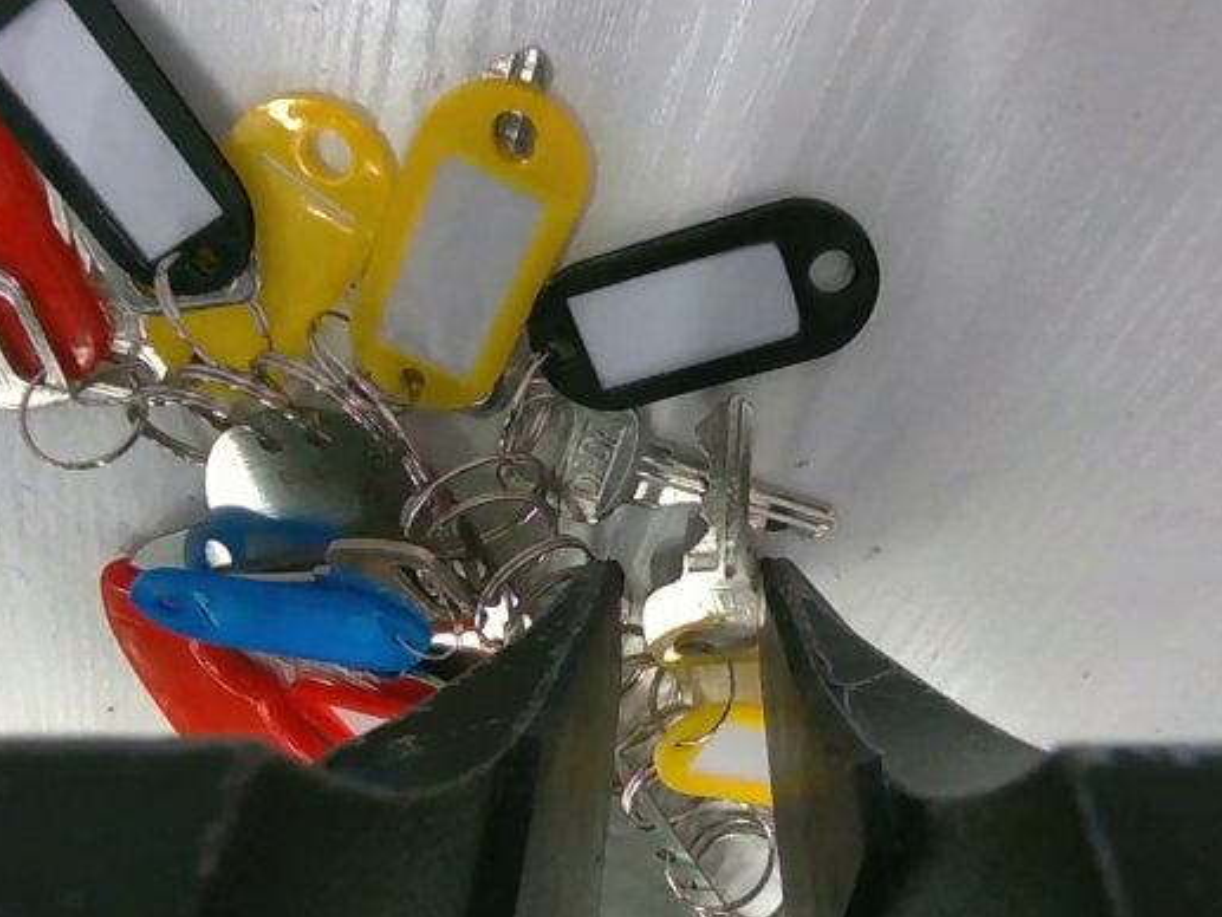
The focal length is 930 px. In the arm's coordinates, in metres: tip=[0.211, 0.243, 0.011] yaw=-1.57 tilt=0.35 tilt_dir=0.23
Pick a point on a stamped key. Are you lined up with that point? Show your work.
Stamped key: pixel (705, 615)
Spot straight below the gripper: (690, 575)
Gap right in the image ≈ 0.003 m
Gap up in the image ≈ -0.004 m
Image right, in the arm's axes = (cos(yaw), sin(yaw)) = (cos(-1.57), sin(-1.57)) = (0.001, -1.000)
Image up, in the arm's axes = (-sin(yaw), cos(yaw)) = (1.000, 0.001)
Move = gap right · image right + gap up · image up = 0.003 · (0.001, -1.000) + (-0.004) · (1.000, 0.001) = (-0.004, -0.003) m
New position = tip + move = (0.211, 0.243) + (-0.004, -0.003) = (0.207, 0.240) m
Length of the move = √((-0.004)² + (-0.003)²) = 0.005 m
Lined up (within 0.02 m)? 0.005 < 0.02, so yes
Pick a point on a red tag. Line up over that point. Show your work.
Red tag: pixel (1, 225)
Spot straight below the gripper: (690, 575)
Gap right in the image ≈ -0.094 m
Gap up in the image ≈ 0.056 m
Image right, in the arm's axes = (cos(yaw), sin(yaw)) = (cos(-1.57), sin(-1.57)) = (0.001, -1.000)
Image up, in the arm's axes = (-sin(yaw), cos(yaw)) = (1.000, 0.001)
Move = gap right · image right + gap up · image up = -0.094 · (0.001, -1.000) + 0.056 · (1.000, 0.001) = (0.056, 0.094) m
New position = tip + move = (0.211, 0.243) + (0.056, 0.094) = (0.267, 0.337) m
Length of the move = √(0.056² + 0.094²) = 0.109 m
Lined up to begin with (within 0.02 m)? 0.109 ≥ 0.02, so no
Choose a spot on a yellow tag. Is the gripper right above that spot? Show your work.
Yellow tag: pixel (490, 202)
Spot straight below the gripper: (690, 575)
Gap right in the image ≈ -0.027 m
Gap up in the image ≈ 0.060 m
Image right, in the arm's axes = (cos(yaw), sin(yaw)) = (cos(-1.57), sin(-1.57)) = (0.001, -1.000)
Image up, in the arm's axes = (-sin(yaw), cos(yaw)) = (1.000, 0.001)
Move = gap right · image right + gap up · image up = -0.027 · (0.001, -1.000) + 0.060 · (1.000, 0.001) = (0.060, 0.027) m
New position = tip + move = (0.211, 0.243) + (0.060, 0.027) = (0.271, 0.270) m
Length of the move = √(0.060² + 0.027²) = 0.066 m
Lined up (within 0.02 m)? 0.066 ≥ 0.02, so no
